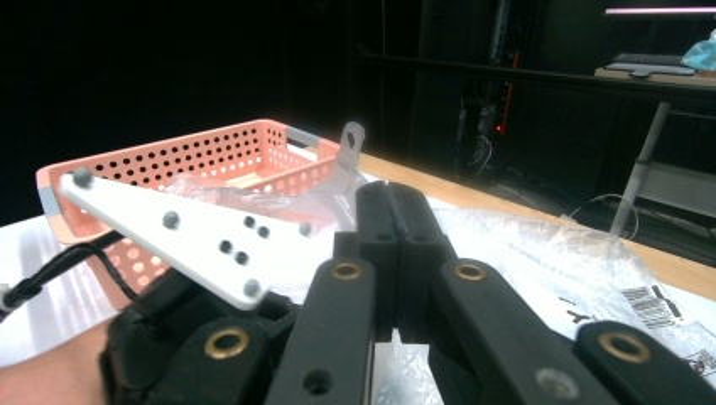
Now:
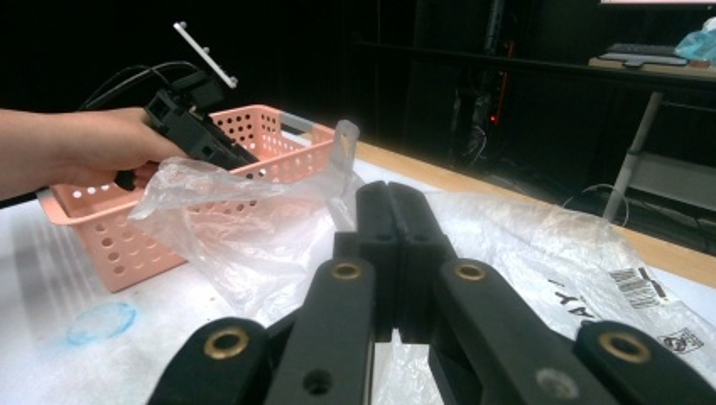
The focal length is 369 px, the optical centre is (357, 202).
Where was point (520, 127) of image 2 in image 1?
[527, 137]
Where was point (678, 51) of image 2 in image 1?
[685, 61]
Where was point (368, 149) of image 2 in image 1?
[374, 162]
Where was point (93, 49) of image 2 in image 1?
[104, 65]
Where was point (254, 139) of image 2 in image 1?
[260, 153]
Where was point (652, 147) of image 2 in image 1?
[661, 156]
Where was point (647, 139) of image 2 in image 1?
[656, 148]
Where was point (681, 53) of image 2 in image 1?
[688, 62]
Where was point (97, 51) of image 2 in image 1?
[107, 66]
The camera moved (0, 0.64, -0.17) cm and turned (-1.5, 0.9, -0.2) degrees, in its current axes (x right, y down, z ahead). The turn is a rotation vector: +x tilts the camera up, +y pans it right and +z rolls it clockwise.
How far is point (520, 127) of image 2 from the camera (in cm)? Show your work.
Same point in image 1: (527, 137)
Lens distortion: small
Corrected for the turn = (527, 137) rotated by (1.5, -0.9, 0.2) degrees = (521, 128)
Parallax in x = 521 − 520 = 1 px, too small to triangulate
Estimated depth ≈ 188.5 cm
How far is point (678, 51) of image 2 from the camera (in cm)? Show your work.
Same point in image 1: (685, 61)
Lens distortion: small
Corrected for the turn = (685, 61) rotated by (1.5, -0.9, 0.2) degrees = (679, 53)
Parallax in y = 53 − 51 = 2 px, too small to triangulate
Estimated depth ≈ 101.2 cm
